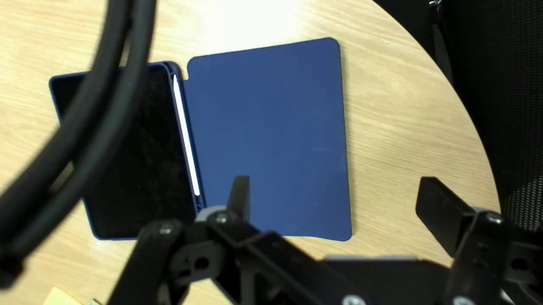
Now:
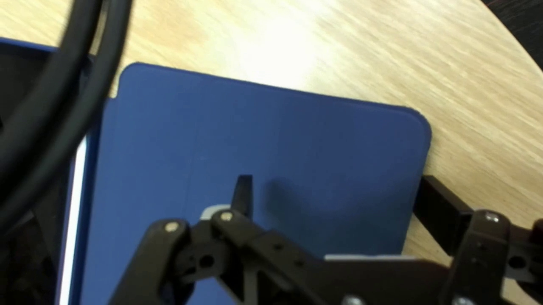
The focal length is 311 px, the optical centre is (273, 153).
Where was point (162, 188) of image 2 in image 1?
[226, 112]
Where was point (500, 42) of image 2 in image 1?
out of view
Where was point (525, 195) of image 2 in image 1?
[382, 56]
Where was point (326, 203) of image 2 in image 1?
[303, 90]
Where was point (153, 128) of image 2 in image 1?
[212, 84]
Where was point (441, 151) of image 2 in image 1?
[344, 49]
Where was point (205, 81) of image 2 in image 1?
[230, 53]
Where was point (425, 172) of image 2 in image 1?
[341, 61]
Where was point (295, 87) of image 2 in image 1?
[273, 42]
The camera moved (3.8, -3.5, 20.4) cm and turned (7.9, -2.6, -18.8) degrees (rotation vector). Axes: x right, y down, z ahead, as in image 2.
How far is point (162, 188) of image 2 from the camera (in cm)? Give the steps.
Same point in image 1: (226, 112)
Lens distortion: small
With the camera's turn undone = (226, 112) rotated by (-7.9, 2.6, 18.8) degrees = (249, 144)
Disparity in x = 249 - 162 = 87 px
Pixels from centre = 249 - 273 = -24 px
Depth = (focal length × move right - pixels from centre × move ahead) / disparity = (311 × 3.8 - (-24) × 20.4) / 87 = (1181.8 - (-489.6)) / 87 = 1671.4 / 87 = 19.2 cm
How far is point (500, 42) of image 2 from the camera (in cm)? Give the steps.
Same point in image 1: out of view, so can't triangulate
Estimated depth ≈ 14.9 cm
